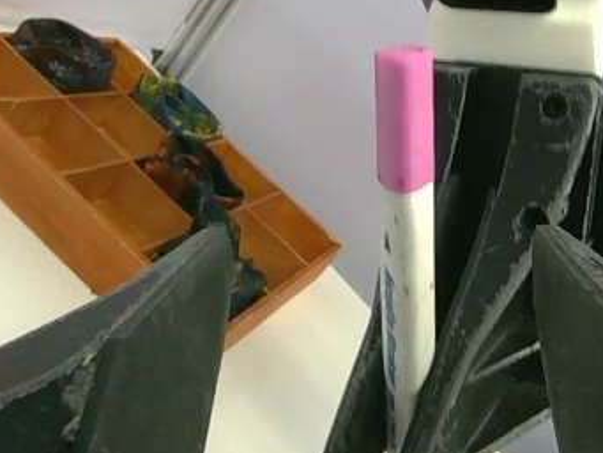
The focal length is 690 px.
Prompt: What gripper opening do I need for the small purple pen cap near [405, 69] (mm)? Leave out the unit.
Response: 12

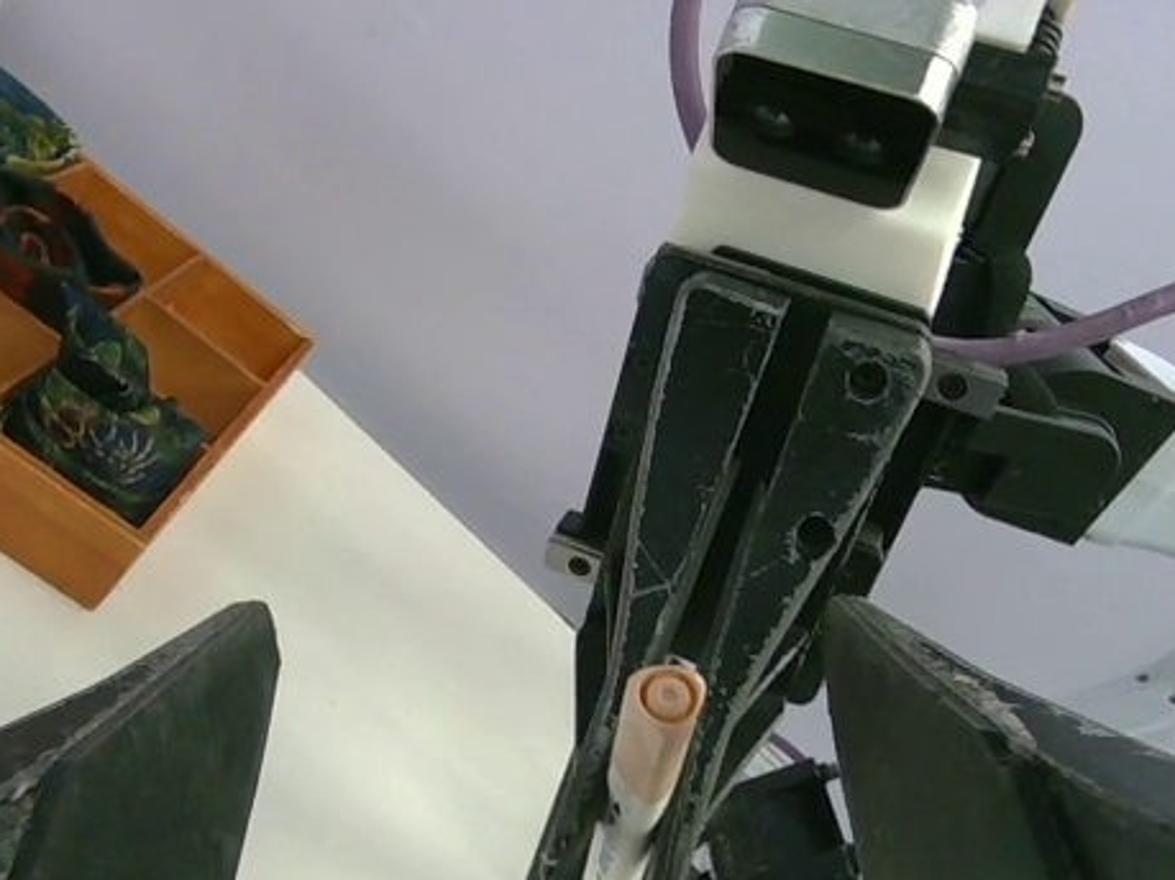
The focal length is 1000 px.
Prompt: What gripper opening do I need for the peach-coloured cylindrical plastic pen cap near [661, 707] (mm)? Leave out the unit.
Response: 12

